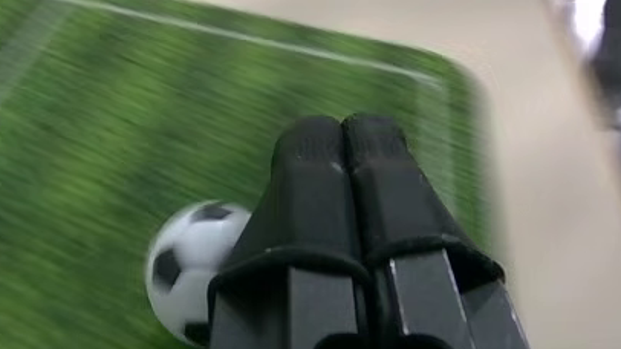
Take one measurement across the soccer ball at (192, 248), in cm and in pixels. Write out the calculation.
True size ≈ 2.4 cm
Edge pixels: (165, 325), (210, 201)
Size in pixels = √((210 - 165)² + (325 - 201)²) = 132 px
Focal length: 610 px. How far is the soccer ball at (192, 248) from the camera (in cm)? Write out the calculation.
Depth = focal length × true size / size in pixels = 610 × 2.4 / 132 = 11.1 cm
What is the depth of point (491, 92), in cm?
16.9
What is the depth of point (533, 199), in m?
0.140
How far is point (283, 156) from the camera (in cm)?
8.2
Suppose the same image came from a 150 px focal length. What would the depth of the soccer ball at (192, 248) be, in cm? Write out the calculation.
Depth = focal length × true size / size in pixels = 150 × 2.4 / 132 = 2.7 cm
